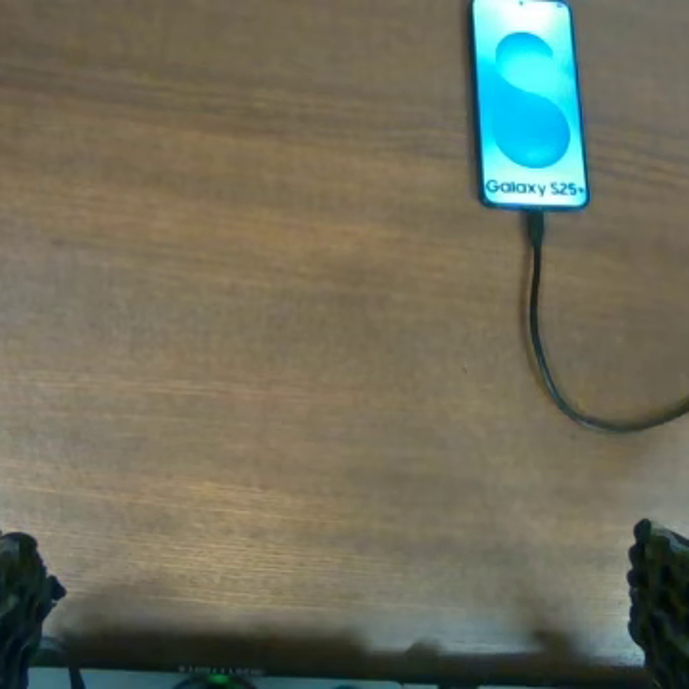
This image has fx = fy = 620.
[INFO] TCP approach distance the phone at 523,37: 41.6 cm
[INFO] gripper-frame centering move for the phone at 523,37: 12.6 cm right; 7.6 cm up
